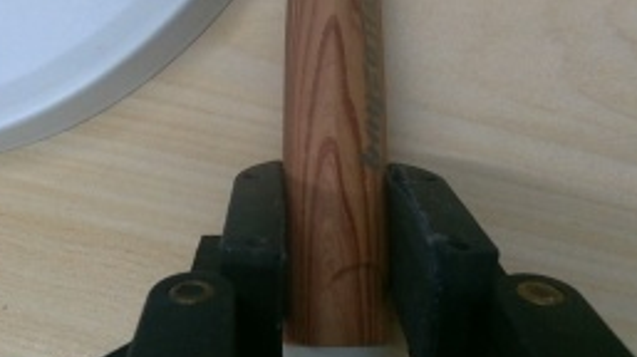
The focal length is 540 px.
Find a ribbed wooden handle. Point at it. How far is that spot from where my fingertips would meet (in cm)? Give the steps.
Where the fingertips would meet: at (331, 204), depth ≈ 11.2 cm
Ribbed wooden handle: at (335, 65), depth ≈ 9.2 cm
Forward = object depth − fingertip depth = 9.2 − 11.2 = -2.0 cm
Right of the fingertips ≈ -0.1 cm
Down from the fingertips ≈ -2.5 cm
Straight-line distance = √(forward² + right² + down²) = √((-2.0)² + (-0.1)² + (-2.5)²) = 3.2 cm
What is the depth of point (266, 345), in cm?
7.5
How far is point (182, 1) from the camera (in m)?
0.124
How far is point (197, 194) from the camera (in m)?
0.129
